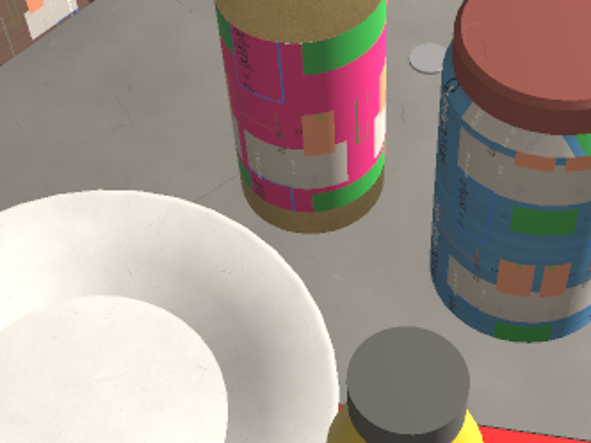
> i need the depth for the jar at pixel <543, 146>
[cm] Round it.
35 centimeters.
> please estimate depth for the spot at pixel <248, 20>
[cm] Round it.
39 centimeters.
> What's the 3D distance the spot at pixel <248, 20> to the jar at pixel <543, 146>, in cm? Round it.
11 centimeters.
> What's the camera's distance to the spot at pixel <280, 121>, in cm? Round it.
42 centimeters.
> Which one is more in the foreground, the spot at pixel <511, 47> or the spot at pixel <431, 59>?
The spot at pixel <511, 47>.
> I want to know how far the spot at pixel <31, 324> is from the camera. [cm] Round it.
45 centimeters.
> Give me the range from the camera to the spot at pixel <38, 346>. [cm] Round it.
45 centimeters.
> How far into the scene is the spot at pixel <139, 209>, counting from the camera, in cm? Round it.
47 centimeters.
